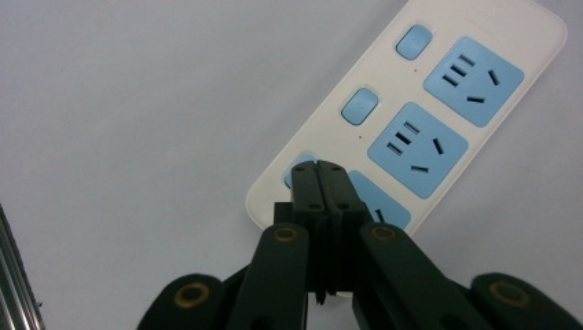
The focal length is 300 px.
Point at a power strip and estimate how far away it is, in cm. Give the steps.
Pixel: (415, 107)
Opposite edges: (349, 71), (464, 169)
Size in the image = √((464 - 349)² + (169 - 71)²) = 151 px
Physical size ≈ 7.1 cm
Distance = focal length · physical size / size in the image = 300 · 7.1 / 151 = 14.1 cm
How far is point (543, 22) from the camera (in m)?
0.141
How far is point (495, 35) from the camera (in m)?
0.143
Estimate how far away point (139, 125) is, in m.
0.187
